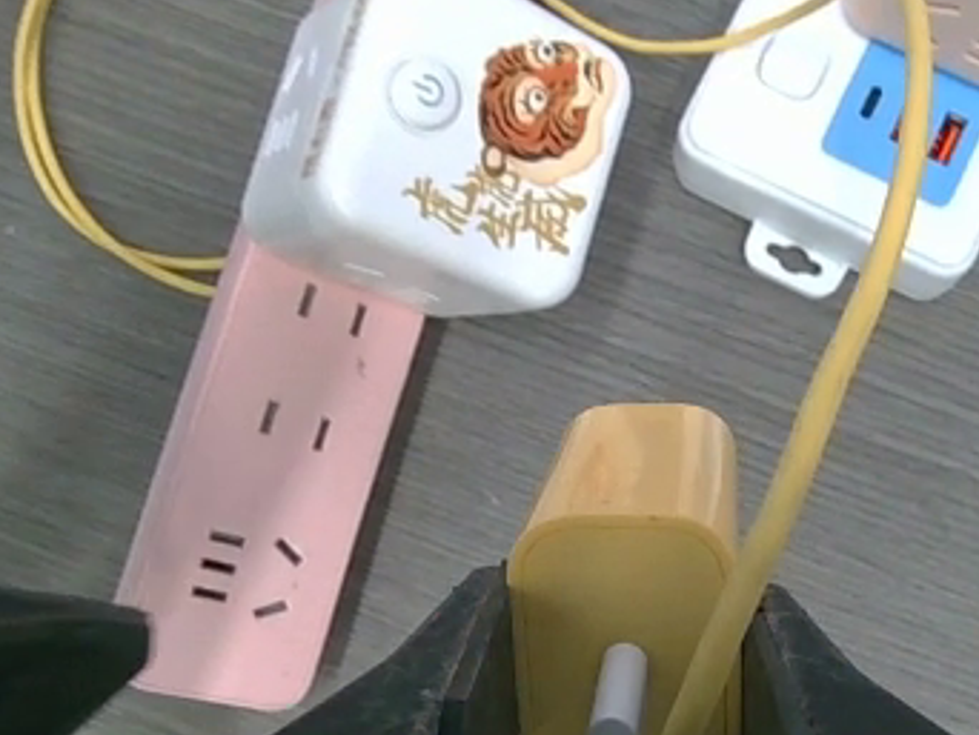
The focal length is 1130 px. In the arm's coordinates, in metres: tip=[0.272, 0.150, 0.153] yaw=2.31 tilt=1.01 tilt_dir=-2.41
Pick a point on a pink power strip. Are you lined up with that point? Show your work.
Pink power strip: pixel (281, 430)
Going straight down, the gripper lands at: (635, 608)
Gap right in the image ≈ -0.083 m
Gap up in the image ≈ 0.041 m
Image right, in the arm's axes = (cos(yaw), sin(yaw)) = (cos(2.31), sin(2.31)) = (-0.674, 0.739)
Image up, in the arm's axes = (-sin(yaw), cos(yaw)) = (-0.739, -0.674)
Move = gap right × image right + gap up × image up = -0.083 × (-0.674, 0.739) + 0.041 × (-0.739, -0.674) = (0.026, -0.089) m
New position = tip + move = (0.272, 0.150) + (0.026, -0.089) = (0.298, 0.061) m
Length of the move = √(0.026² + (-0.089)²) = 0.093 m
Lined up (within 0.02 m)? 0.093 ≥ 0.02, so no
